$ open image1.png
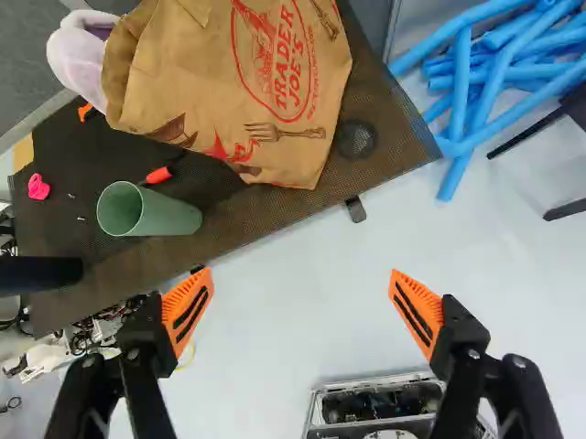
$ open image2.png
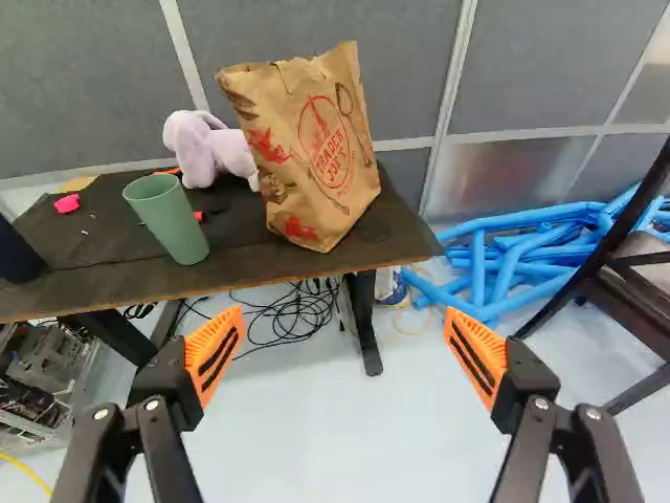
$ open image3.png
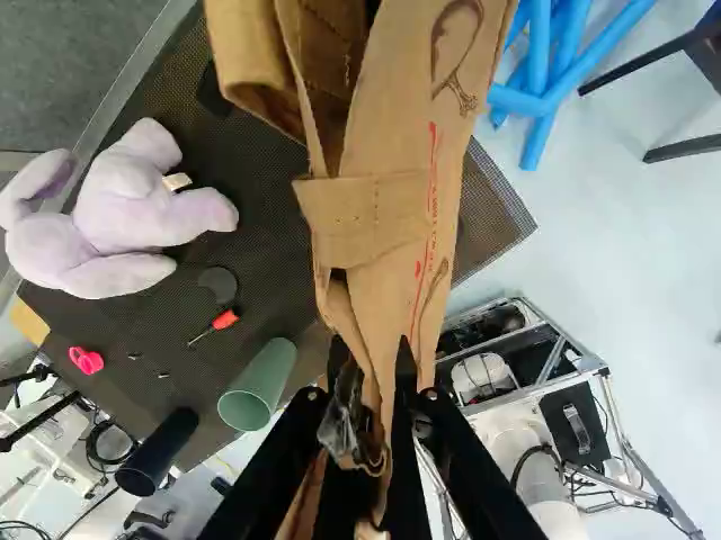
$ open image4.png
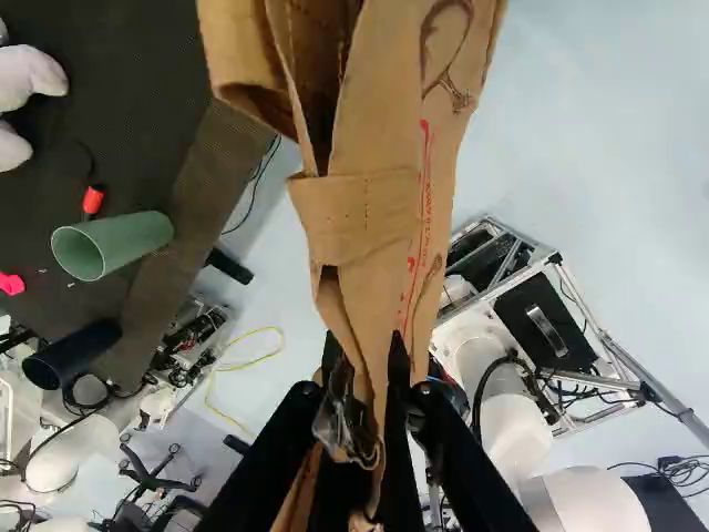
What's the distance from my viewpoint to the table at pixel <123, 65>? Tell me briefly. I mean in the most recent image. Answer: 434 mm from the camera.
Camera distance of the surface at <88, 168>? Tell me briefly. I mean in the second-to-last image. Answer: Looks like 486 mm.
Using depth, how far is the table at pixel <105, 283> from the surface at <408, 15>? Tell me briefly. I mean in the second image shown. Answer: Looks like 1157 mm.
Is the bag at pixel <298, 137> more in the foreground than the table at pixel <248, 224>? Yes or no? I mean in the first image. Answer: yes
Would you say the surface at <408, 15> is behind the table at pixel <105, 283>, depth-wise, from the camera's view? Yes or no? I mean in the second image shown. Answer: yes
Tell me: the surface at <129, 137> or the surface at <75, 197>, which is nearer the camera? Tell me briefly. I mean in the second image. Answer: The surface at <75, 197>.
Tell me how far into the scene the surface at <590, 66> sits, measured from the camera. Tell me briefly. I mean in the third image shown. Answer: Maybe 738 mm.
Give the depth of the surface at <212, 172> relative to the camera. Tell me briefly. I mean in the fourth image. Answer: Around 492 mm.
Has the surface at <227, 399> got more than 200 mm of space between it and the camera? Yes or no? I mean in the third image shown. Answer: yes
